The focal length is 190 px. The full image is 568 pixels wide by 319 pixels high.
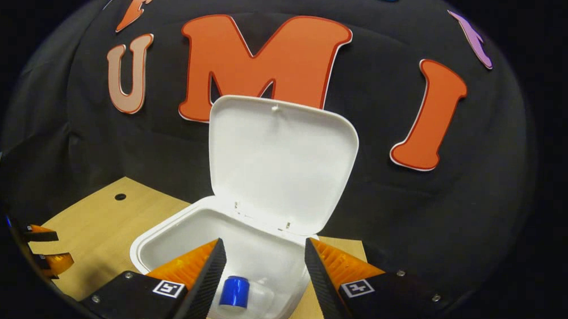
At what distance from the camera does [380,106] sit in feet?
1.01

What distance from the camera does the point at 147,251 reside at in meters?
0.15

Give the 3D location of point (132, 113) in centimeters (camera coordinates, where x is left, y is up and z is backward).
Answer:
(46.0, 16.7, -39.9)

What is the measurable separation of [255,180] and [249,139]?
0.06 m

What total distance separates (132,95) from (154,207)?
0.44 meters

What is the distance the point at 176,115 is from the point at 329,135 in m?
0.38

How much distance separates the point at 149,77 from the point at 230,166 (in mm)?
385

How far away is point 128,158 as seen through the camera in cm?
51.9

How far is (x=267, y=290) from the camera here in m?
0.31

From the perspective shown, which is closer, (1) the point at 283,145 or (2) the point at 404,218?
(1) the point at 283,145

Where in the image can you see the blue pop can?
(236, 292)

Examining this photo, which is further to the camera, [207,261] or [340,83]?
[340,83]

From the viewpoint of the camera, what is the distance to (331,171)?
19.3 centimetres

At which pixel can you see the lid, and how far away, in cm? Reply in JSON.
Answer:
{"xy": [282, 159], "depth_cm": 21.2}

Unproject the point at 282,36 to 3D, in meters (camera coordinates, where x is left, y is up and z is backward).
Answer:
(-0.005, 0.252, -0.258)

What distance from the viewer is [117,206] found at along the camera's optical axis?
43.3 cm

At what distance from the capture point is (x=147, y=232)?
0.527ft

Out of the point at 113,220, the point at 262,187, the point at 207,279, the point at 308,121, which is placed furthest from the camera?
the point at 113,220

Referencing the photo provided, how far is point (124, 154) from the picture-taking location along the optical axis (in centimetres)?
51.6
